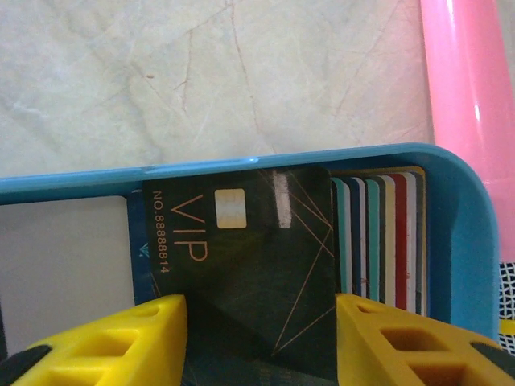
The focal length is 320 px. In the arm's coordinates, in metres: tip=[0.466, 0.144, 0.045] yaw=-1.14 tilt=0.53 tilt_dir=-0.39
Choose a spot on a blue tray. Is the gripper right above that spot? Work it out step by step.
Blue tray: pixel (241, 165)
Where the gripper would land: (258, 313)
Offset right in the picture ≈ -0.009 m
Offset up in the picture ≈ 0.043 m
Picture right, in the arm's axes = (cos(yaw), sin(yaw)) = (cos(-1.14), sin(-1.14)) = (0.418, -0.909)
Picture up, in the arm's axes = (-sin(yaw), cos(yaw)) = (0.909, 0.418)
Move = offset right * picture right + offset up * picture up = -0.009 * (0.418, -0.909) + 0.043 * (0.909, 0.418) = (0.035, 0.026) m
New position = tip + move = (0.466, 0.144) + (0.035, 0.026) = (0.501, 0.170) m
Length of the move = sqrt(0.035^2 + 0.026^2) = 0.044 m
Lined up (within 0.02 m)? 0.044 >= 0.02, so no
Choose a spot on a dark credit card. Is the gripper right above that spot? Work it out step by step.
Dark credit card: pixel (249, 257)
Where the gripper would land: (258, 313)
Offset right in the picture ≈ -0.004 m
Offset up in the picture ≈ 0.018 m
Picture right, in the arm's axes = (cos(yaw), sin(yaw)) = (cos(-1.14), sin(-1.14)) = (0.418, -0.909)
Picture up, in the arm's axes = (-sin(yaw), cos(yaw)) = (0.909, 0.418)
Move = offset right * picture right + offset up * picture up = -0.004 * (0.418, -0.909) + 0.018 * (0.909, 0.418) = (0.015, 0.011) m
New position = tip + move = (0.466, 0.144) + (0.015, 0.011) = (0.481, 0.155) m
Length of the move = sqrt(0.015^2 + 0.011^2) = 0.019 m
Lined up (within 0.02 m)? 0.019 < 0.02, so yes
